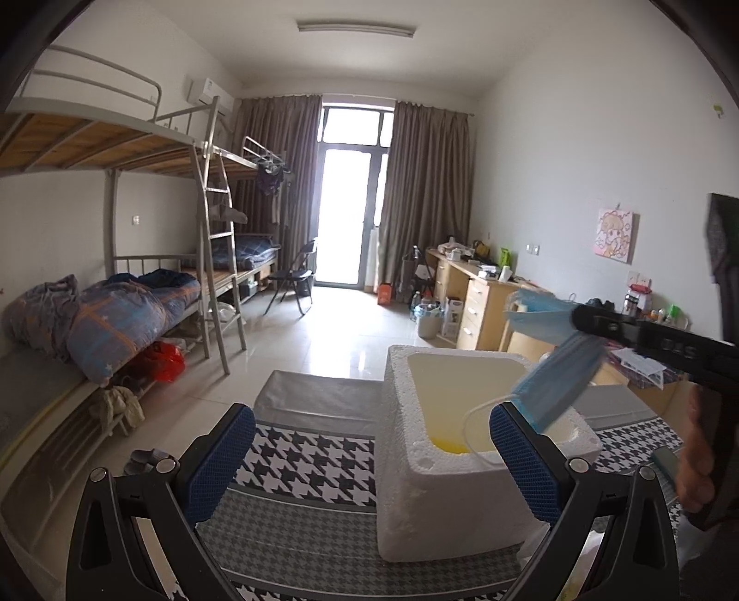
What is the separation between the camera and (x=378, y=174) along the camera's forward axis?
3478 mm

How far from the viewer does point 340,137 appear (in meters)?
3.285

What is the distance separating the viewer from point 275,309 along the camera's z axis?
2934 millimetres

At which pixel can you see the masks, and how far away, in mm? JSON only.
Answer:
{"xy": [559, 370], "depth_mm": 167}

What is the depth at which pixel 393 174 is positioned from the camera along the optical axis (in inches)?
131.90

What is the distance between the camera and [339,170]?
11.299ft

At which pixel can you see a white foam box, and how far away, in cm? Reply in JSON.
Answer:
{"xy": [444, 486], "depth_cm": 15.3}

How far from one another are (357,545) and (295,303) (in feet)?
10.217

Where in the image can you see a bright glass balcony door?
(351, 204)

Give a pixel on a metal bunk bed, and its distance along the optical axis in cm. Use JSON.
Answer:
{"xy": [139, 259], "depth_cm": 157.9}

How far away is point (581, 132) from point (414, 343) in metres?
2.306

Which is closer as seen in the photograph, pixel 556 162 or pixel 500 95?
pixel 556 162

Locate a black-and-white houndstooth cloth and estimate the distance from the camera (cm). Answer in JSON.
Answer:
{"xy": [300, 463], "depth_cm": 32.6}

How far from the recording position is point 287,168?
10.541ft

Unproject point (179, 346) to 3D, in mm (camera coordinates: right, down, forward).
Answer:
(-1372, 178, 1699)

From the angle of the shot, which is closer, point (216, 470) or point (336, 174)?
point (216, 470)

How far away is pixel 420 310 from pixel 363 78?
10.701ft

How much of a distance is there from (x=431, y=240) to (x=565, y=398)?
147.20 inches

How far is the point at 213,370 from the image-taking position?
1.699m

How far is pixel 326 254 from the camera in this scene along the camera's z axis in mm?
3836

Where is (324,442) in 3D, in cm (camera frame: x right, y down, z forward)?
(-6.6, 16.8, 36.8)

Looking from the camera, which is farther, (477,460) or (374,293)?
(374,293)
